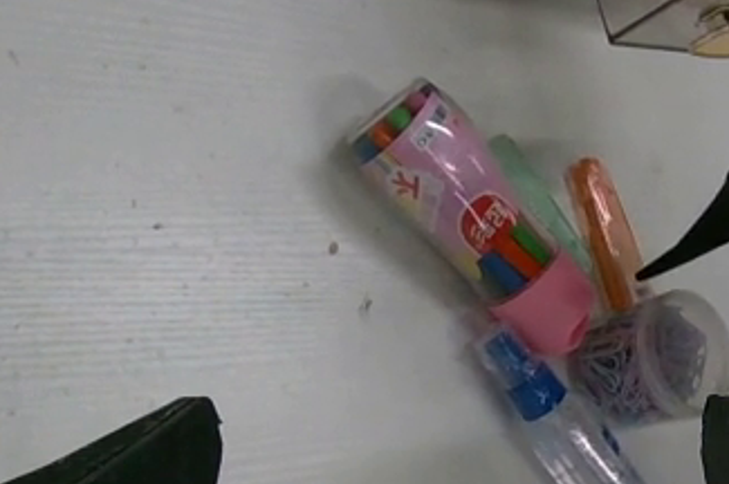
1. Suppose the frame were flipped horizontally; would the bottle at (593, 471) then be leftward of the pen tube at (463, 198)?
yes
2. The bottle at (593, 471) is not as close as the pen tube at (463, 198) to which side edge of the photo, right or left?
left
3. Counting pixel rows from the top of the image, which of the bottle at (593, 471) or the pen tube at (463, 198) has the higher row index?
the bottle
